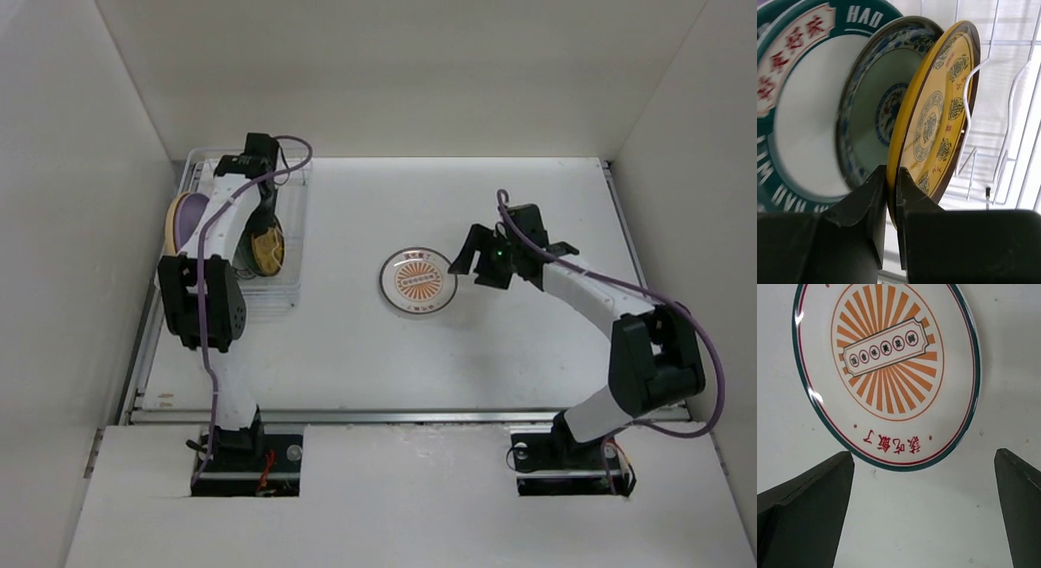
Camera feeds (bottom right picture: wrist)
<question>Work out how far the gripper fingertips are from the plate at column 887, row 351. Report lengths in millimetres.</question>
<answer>Approximately 116 mm</answer>
